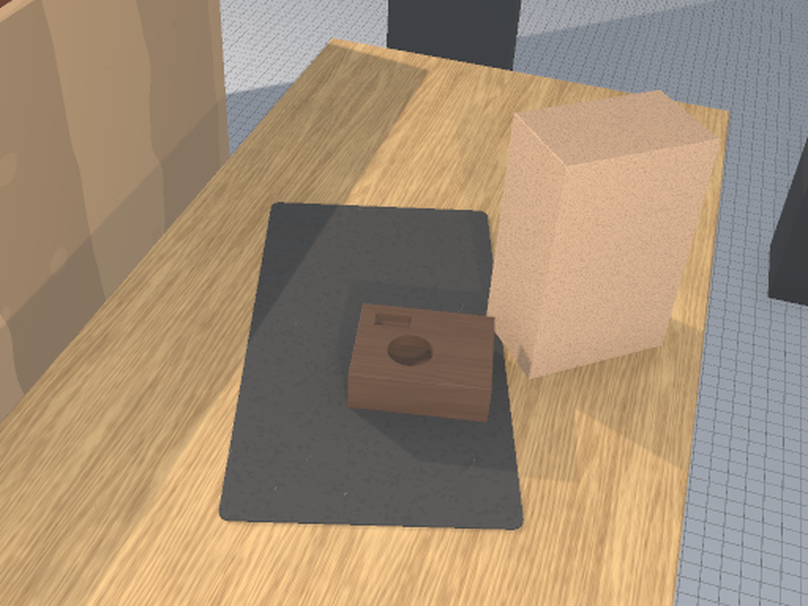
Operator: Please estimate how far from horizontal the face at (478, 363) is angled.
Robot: 0°.
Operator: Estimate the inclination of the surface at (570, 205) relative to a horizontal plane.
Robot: 90°.
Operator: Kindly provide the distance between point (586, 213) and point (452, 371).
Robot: 0.180 m.
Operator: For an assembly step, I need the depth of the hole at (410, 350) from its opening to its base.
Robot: 0.012 m.
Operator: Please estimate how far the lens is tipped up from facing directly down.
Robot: 51°.
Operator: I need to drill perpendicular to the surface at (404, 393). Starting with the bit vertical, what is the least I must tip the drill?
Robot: 90°.
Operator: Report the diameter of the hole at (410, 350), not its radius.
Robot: 0.041 m.
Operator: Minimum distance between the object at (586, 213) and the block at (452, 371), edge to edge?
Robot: 0.014 m.
